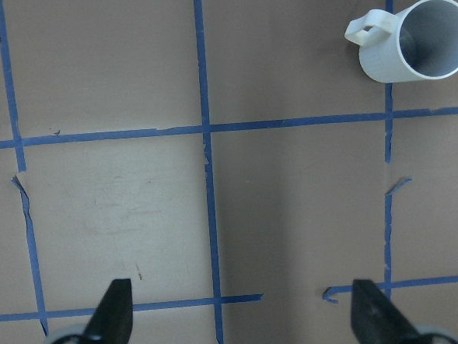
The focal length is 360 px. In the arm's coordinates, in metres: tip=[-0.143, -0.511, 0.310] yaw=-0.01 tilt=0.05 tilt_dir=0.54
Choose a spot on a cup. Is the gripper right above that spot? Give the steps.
Cup: pixel (407, 46)
Spot straight below the gripper: (211, 182)
Error right in the image ~ 0.252 m
Error up in the image ~ 0.169 m
Image right, in the arm's axes = (cos(yaw), sin(yaw)) = (cos(-0.01), sin(-0.01)) = (1.000, -0.010)
Image up, in the arm's axes = (-sin(yaw), cos(yaw)) = (0.010, 1.000)
Move = error right * image right + error up * image up = 0.252 * (1.000, -0.010) + 0.169 * (0.010, 1.000) = (0.254, 0.166) m
Goal = tip + move = (-0.143, -0.511) + (0.254, 0.166) = (0.111, -0.345) m
Distance to move = sqrt(0.254**2 + 0.166**2) = 0.303 m
Lined up (within 0.02 m)? 0.303 >= 0.02, so no
